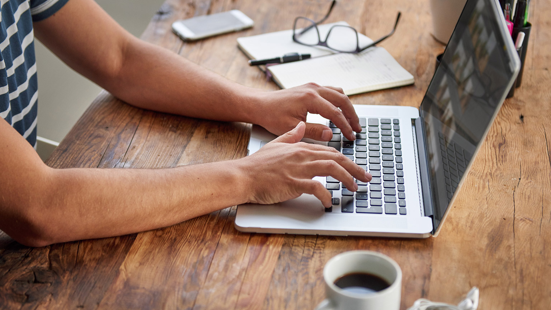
[request] Distance from camera to the point at 331,33 minus distance to the pen holder cup at 523,48: what is it?
[reply] Relative to the pen holder cup at 523,48, the point at 331,33 is further back by 0.20 m.
[request] camera to the black pen at 280,59 distance pls
[reply] In this image, the depth of the black pen at 280,59 is roughly 1.20 m.
[request] Depth reading at the open notebook?
[reply] From the viewpoint of this photo, the open notebook is 1.20 m away.
